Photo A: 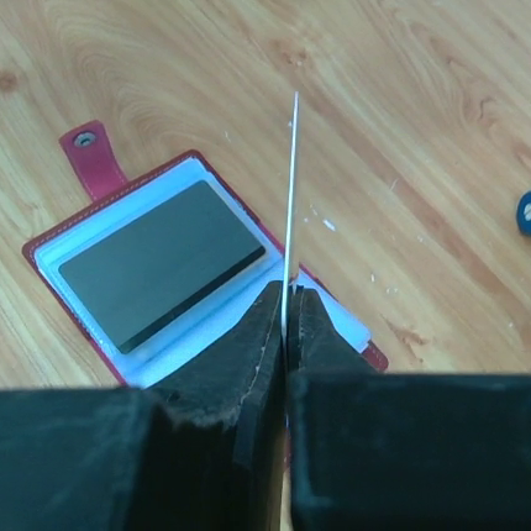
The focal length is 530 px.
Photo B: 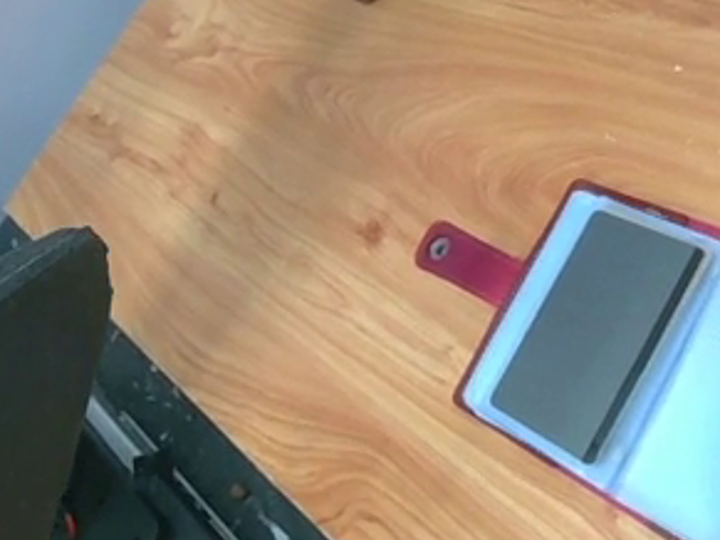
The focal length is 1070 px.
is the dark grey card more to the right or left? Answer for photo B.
right
